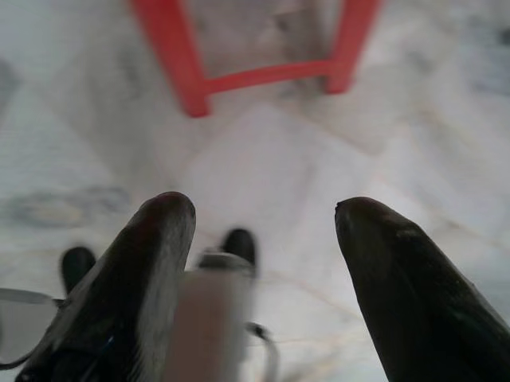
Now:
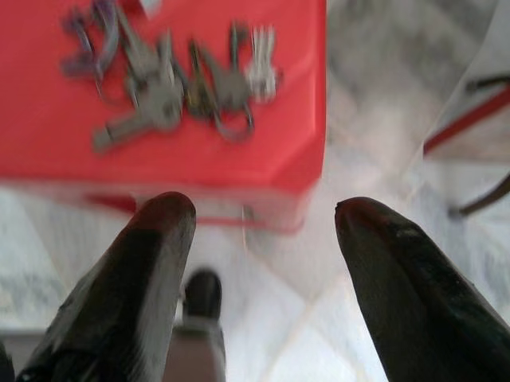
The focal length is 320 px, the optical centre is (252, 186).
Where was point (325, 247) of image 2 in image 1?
[379, 99]
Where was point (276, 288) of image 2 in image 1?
[339, 149]
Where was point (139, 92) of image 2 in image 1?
out of view
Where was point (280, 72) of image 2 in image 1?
out of view
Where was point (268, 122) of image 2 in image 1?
out of view
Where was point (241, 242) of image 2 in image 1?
[294, 111]
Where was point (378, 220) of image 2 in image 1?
on the gripper
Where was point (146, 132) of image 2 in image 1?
out of view
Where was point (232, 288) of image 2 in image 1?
[294, 158]
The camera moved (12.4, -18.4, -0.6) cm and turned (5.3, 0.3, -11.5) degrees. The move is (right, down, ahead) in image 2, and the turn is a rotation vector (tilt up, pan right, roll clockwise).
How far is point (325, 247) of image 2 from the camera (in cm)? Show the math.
Same point in image 1: (379, 99)
Lens distortion: small
Without the rotation = (379, 99) rotated by (-5.3, -0.3, 11.5) degrees = (387, 156)
Shift in y = 156 - 247 = -91 px
Pixels from centre = 156 - 186 = -30 px
Depth = (focal length * move down - pixels from centre * move ahead) / shift = (320 * (-18.4) - (-30) * (-0.6)) / (-91) = (-5888 - 18) / (-91) = -5906 / (-91) = 64.9 cm
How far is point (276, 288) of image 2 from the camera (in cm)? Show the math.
Same point in image 1: (339, 149)
Lens distortion: small
Without the rotation = (339, 149) rotated by (-5.3, -0.3, 11.5) degrees = (340, 196)
Shift in y = 196 - 288 = -92 px
Pixels from centre = 196 - 186 = 10 px
Depth = (focal length * move down - pixels from centre * move ahead) / shift = (320 * (-18.4) - 10 * (-0.6)) / (-92) = (-5888 - (-6)) / (-92) = -5882 / (-92) = 63.9 cm
